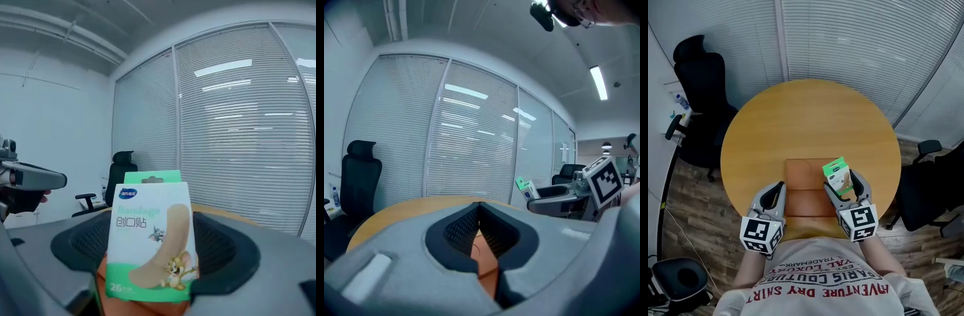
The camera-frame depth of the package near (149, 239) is 66 mm.
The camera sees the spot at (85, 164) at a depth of 1510 mm.
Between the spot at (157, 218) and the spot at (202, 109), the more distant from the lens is the spot at (202, 109).
